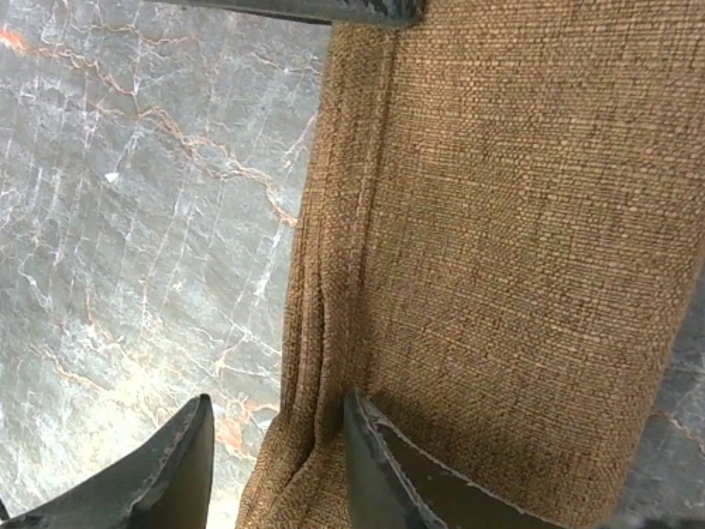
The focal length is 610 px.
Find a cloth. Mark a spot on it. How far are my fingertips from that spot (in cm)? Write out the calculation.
Where the fingertips would meet: at (278, 409), depth ≈ 15.0 cm
Cloth: at (535, 123), depth ≈ 12.4 cm
Forward = object depth - fingertip depth = 12.4 - 15.0 = -2.6 cm
Right of the fingertips ≈ 5.3 cm
Down from the fingertips ≈ -6.1 cm
Distance = √(forward² + right² + down²) = √((-2.6)² + 5.3² + (-6.1)²) = 8.5 cm
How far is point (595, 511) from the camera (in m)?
0.13
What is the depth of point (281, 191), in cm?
18.2
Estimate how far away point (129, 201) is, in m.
0.22
